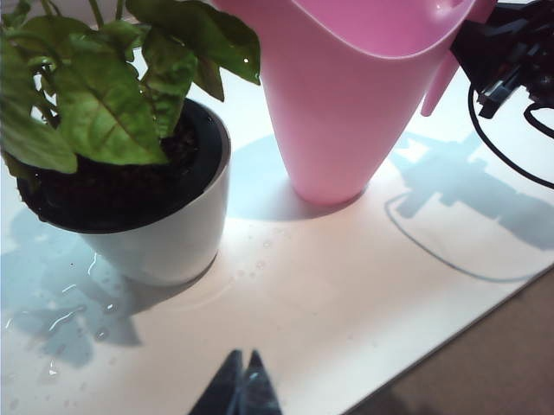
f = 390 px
In the end effector's own frame, reaching the watering can near (351, 67) takes a move of 4.9 cm to the right, 3.7 cm up and 19.4 cm forward.
The distance separating the potted plant near (118, 160) from the fingertips is 10.5 cm.
